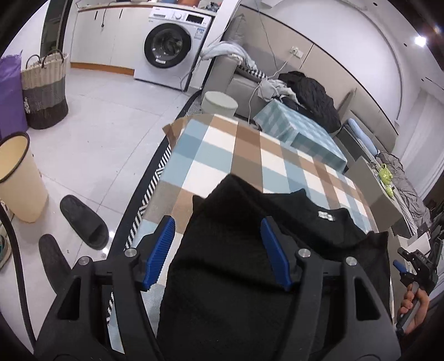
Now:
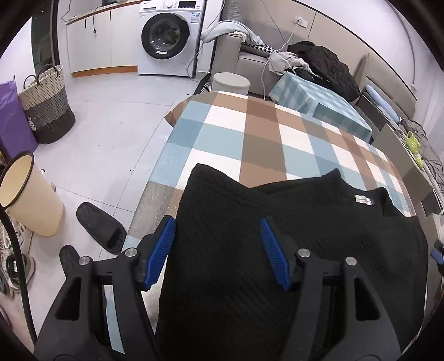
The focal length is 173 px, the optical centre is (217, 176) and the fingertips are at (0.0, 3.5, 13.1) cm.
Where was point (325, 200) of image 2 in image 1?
[292, 212]
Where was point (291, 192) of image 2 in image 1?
[268, 202]
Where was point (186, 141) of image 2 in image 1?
[188, 153]
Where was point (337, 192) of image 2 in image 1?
[302, 207]
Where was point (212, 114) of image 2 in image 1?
[209, 134]
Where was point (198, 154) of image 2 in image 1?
[197, 165]
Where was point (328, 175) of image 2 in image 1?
[296, 193]
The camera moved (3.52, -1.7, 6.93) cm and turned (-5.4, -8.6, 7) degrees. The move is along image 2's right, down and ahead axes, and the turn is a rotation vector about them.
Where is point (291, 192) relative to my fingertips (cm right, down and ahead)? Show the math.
In image 1: (268, 202)
Lens distortion: too large to triangulate
Estimated depth ~ 21.3 cm
Right of the camera ~ 9.7 cm
Down from the camera ~ 2.2 cm
Offset = (right, down, depth) - fingertips = (9.7, 2.2, 21.3) - (0.0, 3.5, 13.1) = (9.7, -1.3, 8.2) cm
Between the fingers? no
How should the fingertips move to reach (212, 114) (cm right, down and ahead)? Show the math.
In image 1: (209, 134)
Lens distortion: small
With the camera's turn undone = (209, 134) rotated by (5.4, 8.6, -7) degrees = (229, 116)
Shift in x = 229 - 212 = 17 px
Pixels from centre = 229 - 217 = 12 px
Depth = (focal length * move right - pixels from centre * move ahead) / shift = (173 * 3.52 - 12 * 6.93) / 17 = (608.96 - 83.16) / 17 = 525.8 / 17 = 30.9 cm
Right of the camera ~ -0.9 cm
Down from the camera ~ -11.5 cm
Offset = (right, down, depth) - fingertips = (-0.9, -11.5, 30.9) - (0.0, 3.5, 13.1) = (-0.9, -15.0, 17.8) cm
Between the fingers? no
